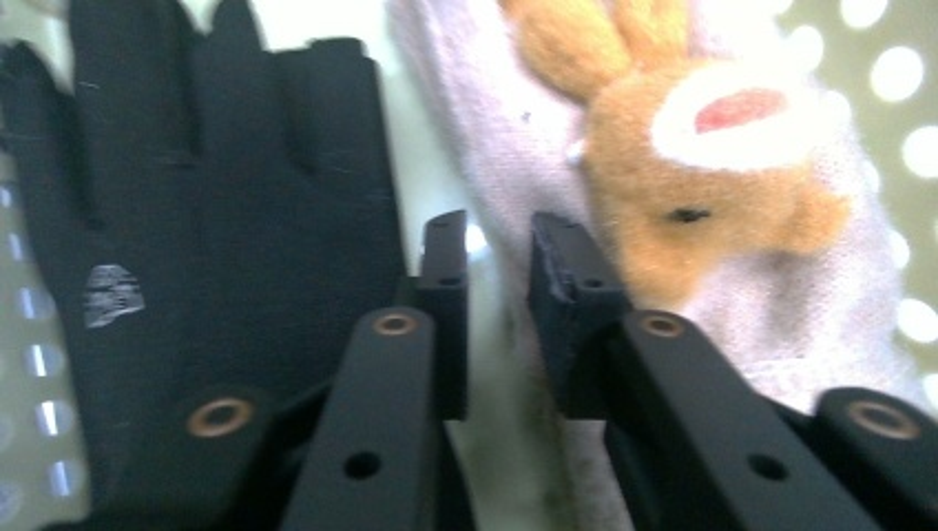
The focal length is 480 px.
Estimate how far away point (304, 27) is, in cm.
14.5
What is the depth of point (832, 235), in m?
0.085
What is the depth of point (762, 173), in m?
0.074
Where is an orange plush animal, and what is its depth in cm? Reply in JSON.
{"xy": [709, 193], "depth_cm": 7.6}
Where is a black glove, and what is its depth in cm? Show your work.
Location: (204, 171)
Edge pixels: (38, 262), (389, 181)
Apparent size = sqrt((389 - 38)**2 + (262 - 181)**2) = 360 px
Physical size ~ 9.0 cm
Distance = focal length * physical size / apparent size = 480 * 9.0 / 360 = 12.0 cm
